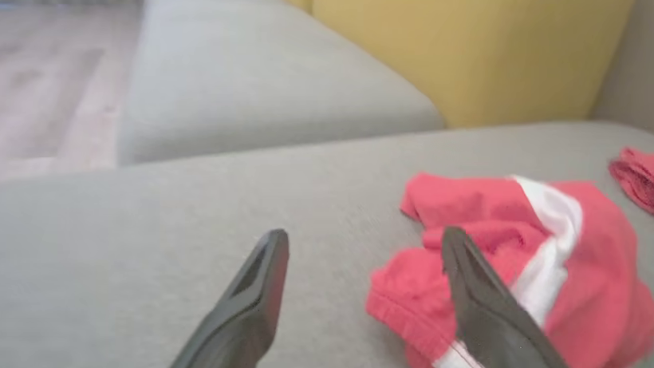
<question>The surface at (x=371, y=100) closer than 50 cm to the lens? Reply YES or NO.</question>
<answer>NO.</answer>
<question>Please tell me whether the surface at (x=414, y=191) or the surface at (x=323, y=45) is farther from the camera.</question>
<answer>surface at (x=323, y=45)</answer>
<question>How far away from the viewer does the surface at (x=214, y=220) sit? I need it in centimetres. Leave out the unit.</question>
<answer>33.8</answer>
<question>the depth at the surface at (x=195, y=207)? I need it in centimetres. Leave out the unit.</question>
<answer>35.5</answer>
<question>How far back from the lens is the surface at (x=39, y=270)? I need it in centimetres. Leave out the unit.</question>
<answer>29.1</answer>
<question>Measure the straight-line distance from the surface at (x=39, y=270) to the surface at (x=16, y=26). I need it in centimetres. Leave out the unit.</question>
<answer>288.1</answer>
